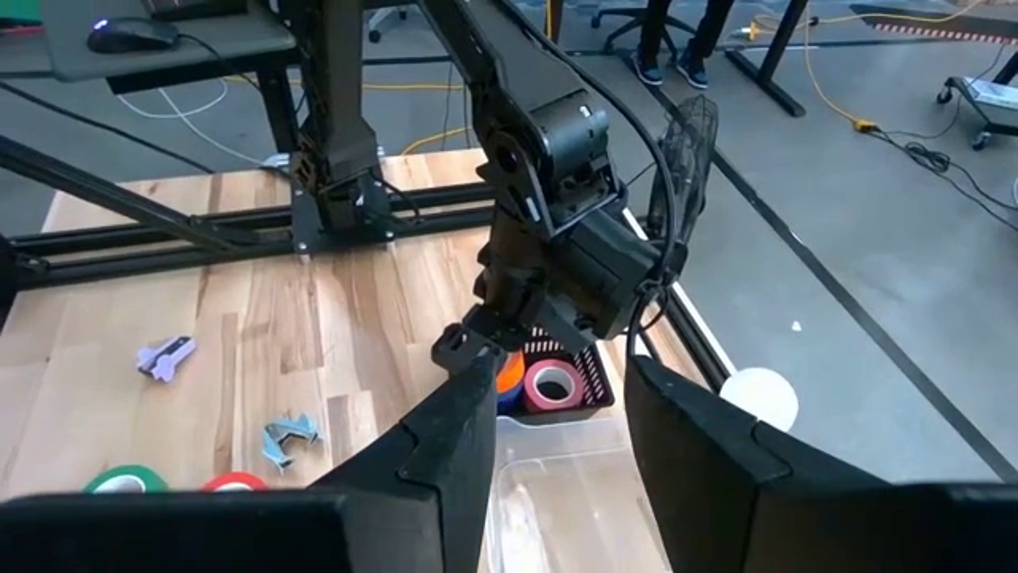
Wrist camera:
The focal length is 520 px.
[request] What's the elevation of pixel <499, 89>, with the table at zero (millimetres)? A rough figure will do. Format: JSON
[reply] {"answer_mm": 336}
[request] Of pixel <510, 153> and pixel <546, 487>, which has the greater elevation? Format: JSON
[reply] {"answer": "pixel <510, 153>"}
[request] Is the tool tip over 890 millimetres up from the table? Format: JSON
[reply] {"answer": false}
